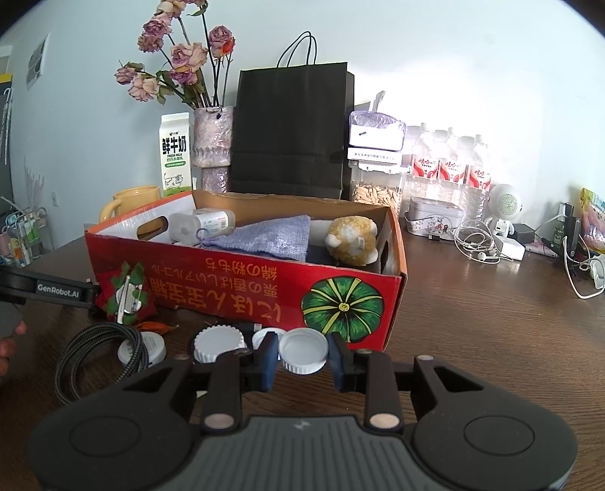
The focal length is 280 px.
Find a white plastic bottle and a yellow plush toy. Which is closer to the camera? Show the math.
White plastic bottle: pixel (200, 223), depth ~ 36.1 cm
Yellow plush toy: pixel (354, 240), depth ~ 28.4 cm
Comparison: 28.4 < 36.1
Answer: yellow plush toy
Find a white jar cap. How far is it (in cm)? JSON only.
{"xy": [154, 346], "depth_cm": 18.9}
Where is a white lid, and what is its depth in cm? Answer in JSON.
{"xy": [304, 349], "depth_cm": 13.6}
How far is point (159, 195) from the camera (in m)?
0.464
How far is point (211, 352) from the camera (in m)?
0.184
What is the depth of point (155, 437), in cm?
4.5
